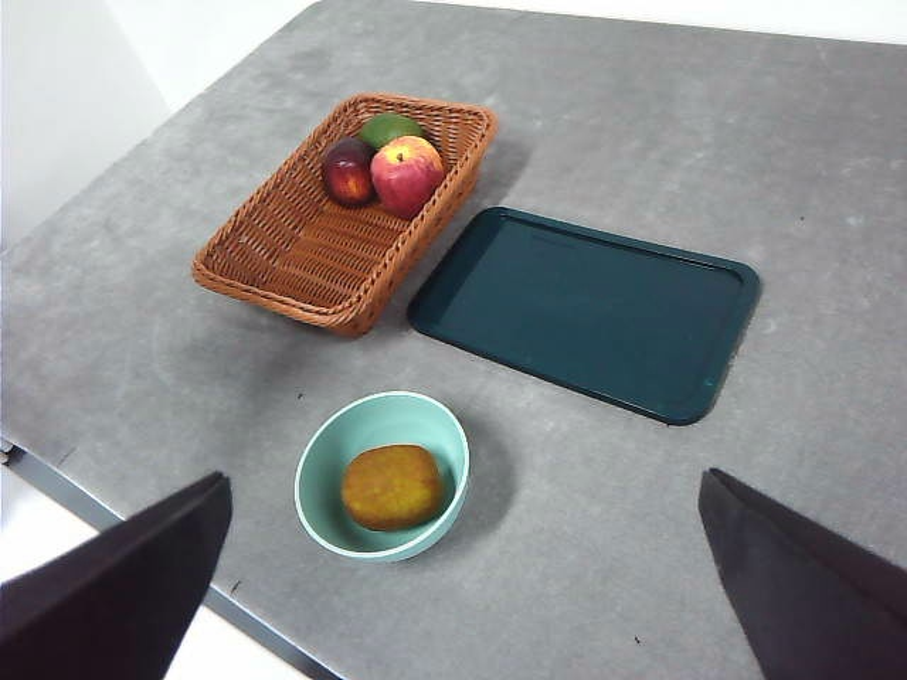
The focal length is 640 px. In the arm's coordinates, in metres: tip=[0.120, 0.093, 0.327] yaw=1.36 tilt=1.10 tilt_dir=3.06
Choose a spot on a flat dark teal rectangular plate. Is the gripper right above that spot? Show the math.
Flat dark teal rectangular plate: pixel (584, 308)
Where the gripper would land: below the picture
Gap right in the picture ≈ 0.034 m
Gap up in the picture ≈ 0.316 m
Picture right, in the arm's axes = (cos(yaw), sin(yaw)) = (cos(1.36), sin(1.36)) = (0.209, 0.978)
Picture up, in the arm's axes = (-sin(yaw), cos(yaw)) = (-0.978, 0.209)
Move = gap right * picture right + gap up * picture up = 0.034 * (0.209, 0.978) + 0.316 * (-0.978, 0.209) = (-0.302, 0.099) m
Goal = tip + move = (0.120, 0.093) + (-0.302, 0.099) = (-0.182, 0.192) m
Distance to move = sqrt((-0.302)^2 + 0.099^2) = 0.318 m
Lined up (within 0.02 m)? 0.318 >= 0.02, so no
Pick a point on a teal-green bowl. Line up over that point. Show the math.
Teal-green bowl: pixel (319, 496)
Where the gripper would land: below the picture
Gap right in the picture ≈ -0.163 m
Gap up in the picture ≈ 0.147 m
Picture right, in the arm's axes = (cos(yaw), sin(yaw)) = (cos(1.36), sin(1.36)) = (0.209, 0.978)
Picture up, in the arm's axes = (-sin(yaw), cos(yaw)) = (-0.978, 0.209)
Move = gap right * picture right + gap up * picture up = -0.163 * (0.209, 0.978) + 0.147 * (-0.978, 0.209) = (-0.178, -0.129) m
Goal = tip + move = (0.120, 0.093) + (-0.178, -0.129) = (-0.058, -0.036) m
Distance to move = sqrt((-0.178)^2 + (-0.129)^2) = 0.220 m
Lined up already (within 0.02 m)? 0.220 >= 0.02, so no
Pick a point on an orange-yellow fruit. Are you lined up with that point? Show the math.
Orange-yellow fruit: pixel (393, 486)
Where the gripper would land: below the picture
Gap right in the picture ≈ -0.111 m
Gap up in the picture ≈ 0.147 m
Picture right, in the arm's axes = (cos(yaw), sin(yaw)) = (cos(1.36), sin(1.36)) = (0.209, 0.978)
Picture up, in the arm's axes = (-sin(yaw), cos(yaw)) = (-0.978, 0.209)
Move = gap right * picture right + gap up * picture up = -0.111 * (0.209, 0.978) + 0.147 * (-0.978, 0.209) = (-0.167, -0.078) m
Goal = tip + move = (0.120, 0.093) + (-0.167, -0.078) = (-0.047, 0.015) m
Distance to move = sqrt((-0.167)^2 + (-0.078)^2) = 0.184 m
Lined up (within 0.02 m)? 0.184 >= 0.02, so no
